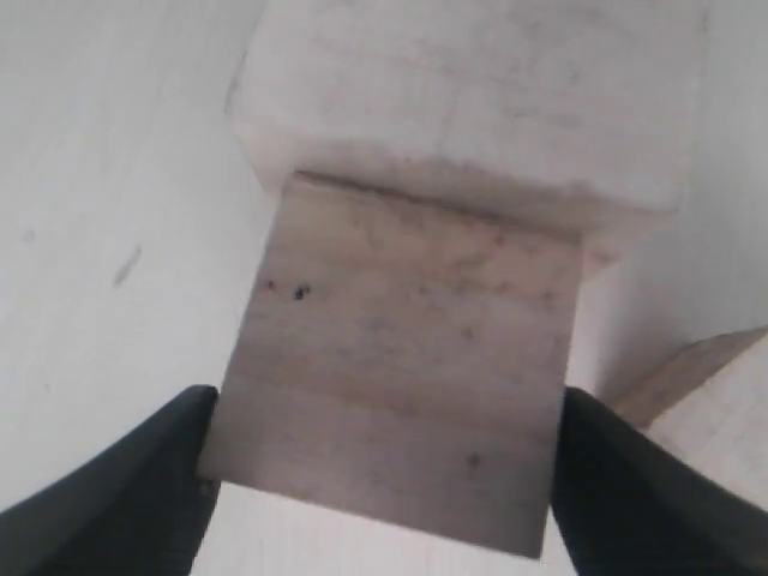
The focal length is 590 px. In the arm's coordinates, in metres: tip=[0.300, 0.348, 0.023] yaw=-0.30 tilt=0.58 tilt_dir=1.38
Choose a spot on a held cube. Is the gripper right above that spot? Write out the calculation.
Held cube: pixel (408, 348)
Going straight down, the gripper lands at: (379, 420)
Error right in the image ≈ 0.006 m
Error up in the image ≈ 0.012 m
Image right, in the arm's axes = (cos(yaw), sin(yaw)) = (cos(-0.30), sin(-0.30)) = (0.955, -0.296)
Image up, in the arm's axes = (-sin(yaw), cos(yaw)) = (0.296, 0.955)
Move = error right × image right + error up × image up = 0.006 × (0.955, -0.296) + 0.012 × (0.296, 0.955) = (0.009, 0.010) m
Target = tip + move = (0.300, 0.348) + (0.009, 0.010) = (0.309, 0.358) m
Distance to move = √(0.009² + 0.010²) = 0.013 m
Lined up (within 0.02 m)? 0.013 < 0.02, so yes
